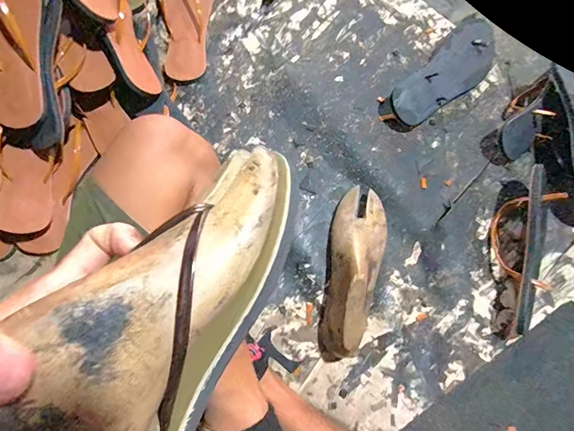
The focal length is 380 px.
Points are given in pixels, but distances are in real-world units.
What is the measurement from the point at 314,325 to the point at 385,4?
1.913 ft

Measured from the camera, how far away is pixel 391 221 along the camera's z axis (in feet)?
1.946

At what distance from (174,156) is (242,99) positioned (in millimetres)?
274

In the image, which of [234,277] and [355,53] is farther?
[355,53]

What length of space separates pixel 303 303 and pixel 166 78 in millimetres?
433

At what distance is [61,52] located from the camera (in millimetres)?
533

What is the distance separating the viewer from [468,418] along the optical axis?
20.35 inches

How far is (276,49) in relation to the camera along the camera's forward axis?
66.4 cm

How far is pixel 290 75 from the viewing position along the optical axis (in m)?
0.651

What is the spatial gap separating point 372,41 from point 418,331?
0.497 meters

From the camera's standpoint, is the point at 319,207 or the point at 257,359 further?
the point at 319,207

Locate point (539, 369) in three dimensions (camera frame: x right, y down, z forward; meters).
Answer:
(0.351, 0.214, 0.525)

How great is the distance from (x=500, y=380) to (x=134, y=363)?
20.88 inches

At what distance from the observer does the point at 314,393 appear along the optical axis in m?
0.529

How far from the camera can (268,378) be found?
1.622 ft

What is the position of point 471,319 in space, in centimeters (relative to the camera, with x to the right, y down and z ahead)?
(26.5, 15.0, 54.2)

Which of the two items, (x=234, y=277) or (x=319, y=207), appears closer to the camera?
(x=234, y=277)

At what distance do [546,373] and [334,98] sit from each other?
20.30 inches

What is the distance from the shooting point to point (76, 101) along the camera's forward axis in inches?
21.92

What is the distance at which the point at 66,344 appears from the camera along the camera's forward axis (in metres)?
0.170

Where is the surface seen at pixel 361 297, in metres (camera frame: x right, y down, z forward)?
(0.096, 0.105, 0.484)

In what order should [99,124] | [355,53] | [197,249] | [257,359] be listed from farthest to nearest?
[355,53] > [99,124] > [257,359] > [197,249]

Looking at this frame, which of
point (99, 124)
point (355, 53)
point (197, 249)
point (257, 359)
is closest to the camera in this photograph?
point (197, 249)
